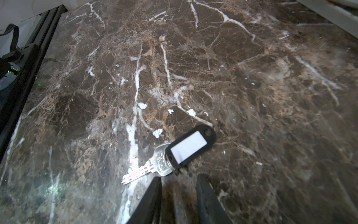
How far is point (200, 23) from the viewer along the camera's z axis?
7.89 inches

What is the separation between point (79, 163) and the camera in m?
0.127

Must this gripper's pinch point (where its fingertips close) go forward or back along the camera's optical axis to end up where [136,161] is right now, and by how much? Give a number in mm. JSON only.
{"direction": "forward", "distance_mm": 22}

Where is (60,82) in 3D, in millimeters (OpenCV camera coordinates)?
(-189, -42, 199)

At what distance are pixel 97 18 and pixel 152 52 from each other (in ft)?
0.708

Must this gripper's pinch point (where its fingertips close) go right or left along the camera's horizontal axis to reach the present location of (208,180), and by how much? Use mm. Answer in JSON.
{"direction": "right", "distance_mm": 24}

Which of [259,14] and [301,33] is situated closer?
[301,33]

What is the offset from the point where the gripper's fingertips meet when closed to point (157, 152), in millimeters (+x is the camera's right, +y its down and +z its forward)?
(-18, -14, 22)

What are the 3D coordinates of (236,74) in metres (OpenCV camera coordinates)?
(0.065, -0.038, 0.140)

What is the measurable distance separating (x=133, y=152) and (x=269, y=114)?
0.429 feet

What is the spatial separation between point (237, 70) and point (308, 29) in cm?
10.2

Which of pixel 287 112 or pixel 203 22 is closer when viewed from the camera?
pixel 287 112

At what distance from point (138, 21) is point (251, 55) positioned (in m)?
0.215

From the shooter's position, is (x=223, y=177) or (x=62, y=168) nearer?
(x=223, y=177)

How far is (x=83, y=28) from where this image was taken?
28.0cm

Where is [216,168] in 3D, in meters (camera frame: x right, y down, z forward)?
(0.031, 0.044, 0.101)

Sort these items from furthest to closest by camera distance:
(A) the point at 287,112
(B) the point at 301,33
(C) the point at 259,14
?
1. (C) the point at 259,14
2. (B) the point at 301,33
3. (A) the point at 287,112

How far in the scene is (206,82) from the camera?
0.470 feet

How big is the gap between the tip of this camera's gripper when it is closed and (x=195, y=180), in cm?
1.5

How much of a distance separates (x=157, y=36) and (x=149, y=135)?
16.1cm

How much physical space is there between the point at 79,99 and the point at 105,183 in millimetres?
119

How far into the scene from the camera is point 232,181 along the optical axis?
0.312 ft

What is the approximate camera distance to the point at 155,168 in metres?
0.110

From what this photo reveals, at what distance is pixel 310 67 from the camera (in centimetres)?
12.7

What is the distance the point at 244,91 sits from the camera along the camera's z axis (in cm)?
12.9

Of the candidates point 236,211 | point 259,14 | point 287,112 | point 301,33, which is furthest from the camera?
point 259,14

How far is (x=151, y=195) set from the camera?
72 mm
